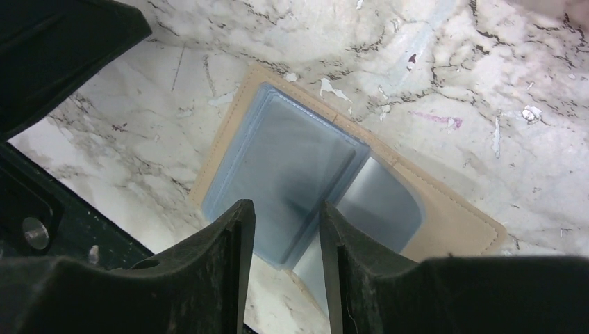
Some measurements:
Input: For alignment with the tan card holder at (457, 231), is a rightward move of the end effector required? Reply YES or NO.
Output: YES.
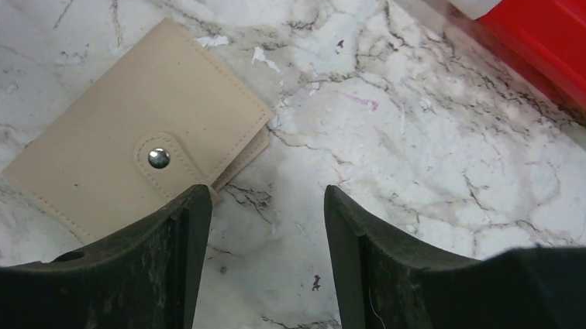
Input: For alignment with the card holder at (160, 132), is a rightward move of the end effector required? Reply YES or NO.
Output: NO.
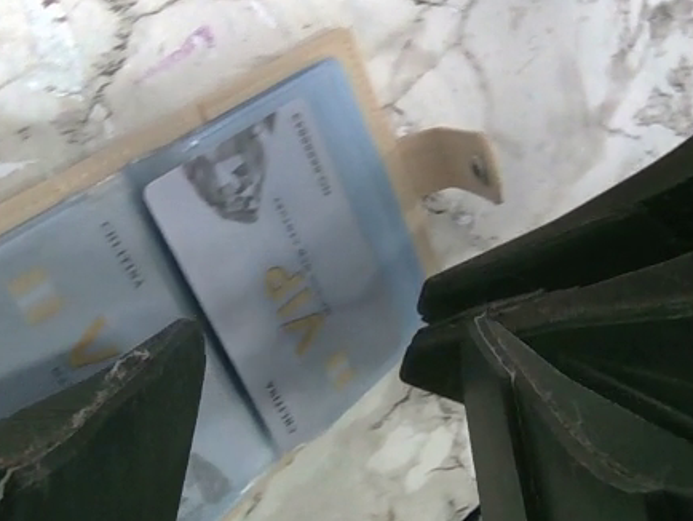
Input: For alignment with the silvery-white credit card at (275, 208), is a rightward move of the end effector required? Reply YES or NO.
Output: NO.
